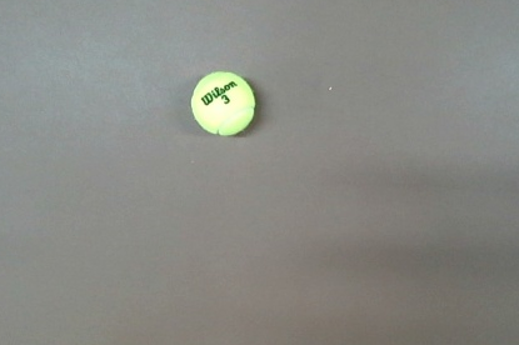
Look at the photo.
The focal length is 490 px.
Hey, how wide's the tennis ball at pixel (224, 103)? Reply in plain English.
I'd say 0.066 m.
Tell me the distance from the viewpoint to the tennis ball at pixel (224, 103). Reply in plain English.
Estimated at 0.505 m.
